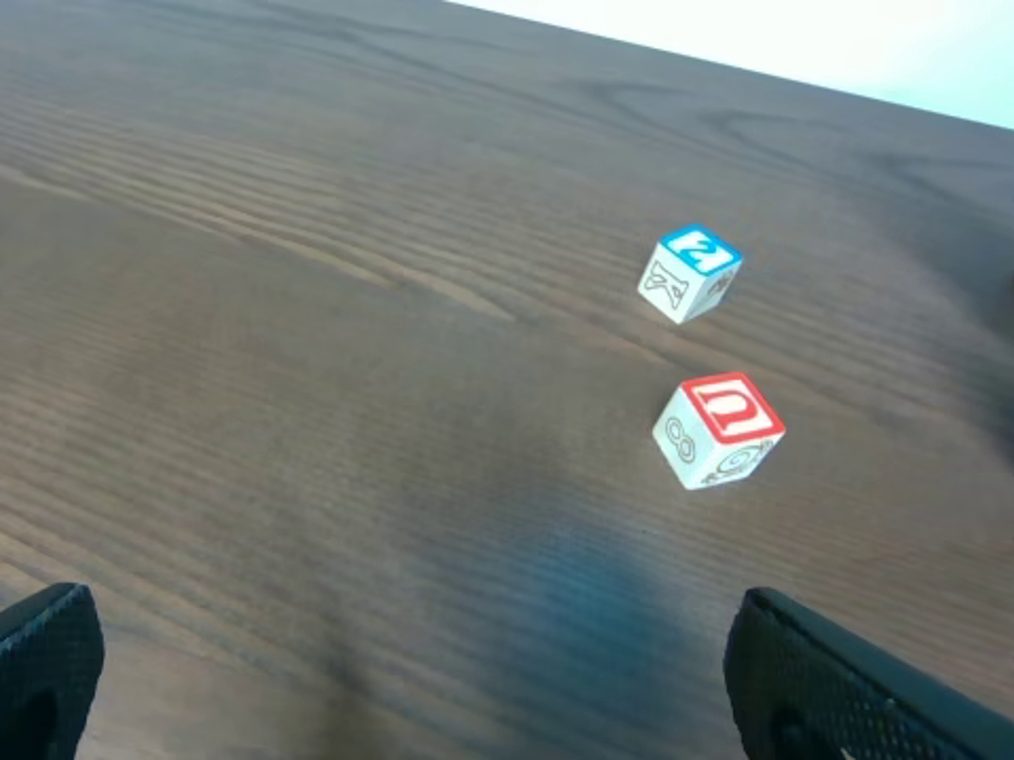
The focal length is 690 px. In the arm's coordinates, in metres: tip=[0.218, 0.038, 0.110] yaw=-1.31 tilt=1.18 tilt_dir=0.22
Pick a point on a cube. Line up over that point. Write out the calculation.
Cube: pixel (696, 262)
Where the gripper would land: below the image
Offset right in the image ≈ 0.138 m
Offset up in the image ≈ 0.206 m
Image right, in the arm's axes = (cos(yaw), sin(yaw)) = (cos(-1.31), sin(-1.31)) = (0.258, -0.966)
Image up, in the arm's axes = (-sin(yaw), cos(yaw)) = (0.966, 0.258)
Move = offset right · image right + offset up · image up = 0.138 · (0.258, -0.966) + 0.206 · (0.966, 0.258) = (0.235, -0.080) m
Target = tip + move = (0.218, 0.038) + (0.235, -0.080) = (0.453, -0.042) m
Length of the move = √(0.235² + (-0.080)²) = 0.248 m
Lined up to begin with (within 0.02 m)? 0.248 ≥ 0.02, so no
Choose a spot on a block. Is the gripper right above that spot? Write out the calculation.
Block: pixel (721, 425)
Where the gripper would land: below the image
Offset right in the image ≈ 0.123 m
Offset up in the image ≈ 0.114 m
Image right, in the arm's axes = (cos(yaw), sin(yaw)) = (cos(-1.31), sin(-1.31)) = (0.258, -0.966)
Image up, in the arm's axes = (-sin(yaw), cos(yaw)) = (0.966, 0.258)
Move = offset right · image right + offset up · image up = 0.123 · (0.258, -0.966) + 0.114 · (0.966, 0.258) = (0.142, -0.089) m
Target = tip + move = (0.218, 0.038) + (0.142, -0.089) = (0.360, -0.051) m
Length of the move = √(0.142² + (-0.089)²) = 0.168 m
Lined up (within 0.02 m)? 0.168 ≥ 0.02, so no
